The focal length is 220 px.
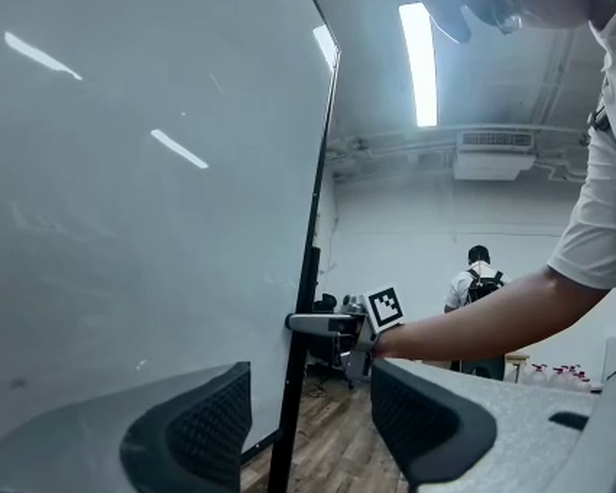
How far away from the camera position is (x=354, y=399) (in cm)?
215.0

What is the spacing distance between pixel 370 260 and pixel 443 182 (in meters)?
1.670

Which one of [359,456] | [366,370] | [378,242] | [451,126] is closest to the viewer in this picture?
[366,370]

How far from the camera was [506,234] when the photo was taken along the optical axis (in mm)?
2406

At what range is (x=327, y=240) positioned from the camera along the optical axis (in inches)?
137.17

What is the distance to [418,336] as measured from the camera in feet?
1.013

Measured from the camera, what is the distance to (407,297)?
284.2 centimetres

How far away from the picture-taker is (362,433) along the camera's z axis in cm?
147.7

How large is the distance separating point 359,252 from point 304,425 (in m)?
2.467

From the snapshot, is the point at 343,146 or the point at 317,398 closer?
the point at 317,398

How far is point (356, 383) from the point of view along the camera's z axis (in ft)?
8.625

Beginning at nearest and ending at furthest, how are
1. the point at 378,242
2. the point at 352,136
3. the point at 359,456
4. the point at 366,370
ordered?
the point at 366,370 → the point at 359,456 → the point at 352,136 → the point at 378,242

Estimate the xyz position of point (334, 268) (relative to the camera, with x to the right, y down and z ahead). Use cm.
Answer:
(43.0, 34.8, 347.5)

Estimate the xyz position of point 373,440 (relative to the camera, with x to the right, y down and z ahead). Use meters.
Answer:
(0.531, 1.573, 1.367)

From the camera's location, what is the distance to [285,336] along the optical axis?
1.034 feet

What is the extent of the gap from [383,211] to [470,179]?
1.452 metres

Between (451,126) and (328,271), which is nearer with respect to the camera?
(451,126)

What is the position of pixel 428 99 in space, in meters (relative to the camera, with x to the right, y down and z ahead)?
(1.103, -1.377, 1.661)

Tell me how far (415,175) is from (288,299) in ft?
11.869

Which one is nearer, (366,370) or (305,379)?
(366,370)

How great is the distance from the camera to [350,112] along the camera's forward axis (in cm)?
255.7

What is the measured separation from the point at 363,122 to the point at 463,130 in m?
1.260

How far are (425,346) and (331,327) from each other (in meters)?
0.153
